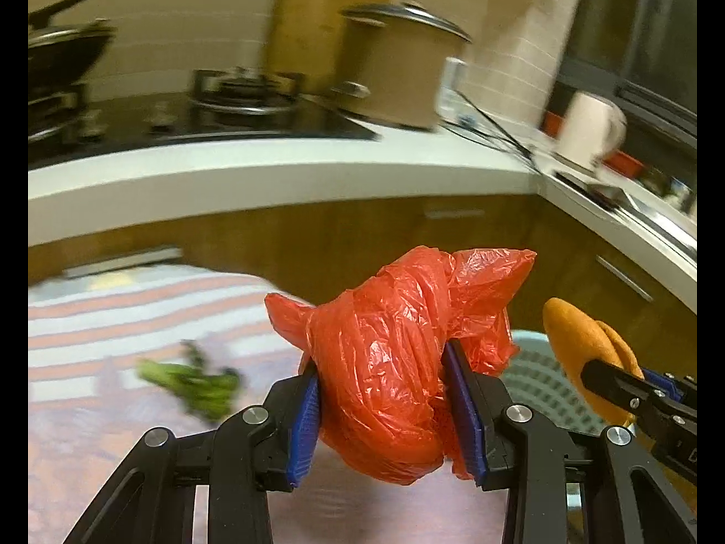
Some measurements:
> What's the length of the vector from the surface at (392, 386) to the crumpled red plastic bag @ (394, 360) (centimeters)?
0.8
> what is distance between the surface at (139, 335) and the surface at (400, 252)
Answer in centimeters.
41.1
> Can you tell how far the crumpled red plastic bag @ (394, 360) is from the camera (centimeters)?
9.5
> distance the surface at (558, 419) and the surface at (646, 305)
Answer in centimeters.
28.5
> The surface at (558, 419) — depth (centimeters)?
44.8
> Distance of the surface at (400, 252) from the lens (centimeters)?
55.6
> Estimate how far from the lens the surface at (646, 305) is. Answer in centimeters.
47.6
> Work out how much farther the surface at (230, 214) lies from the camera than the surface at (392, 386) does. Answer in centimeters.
26.1
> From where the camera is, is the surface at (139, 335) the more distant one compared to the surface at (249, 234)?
no
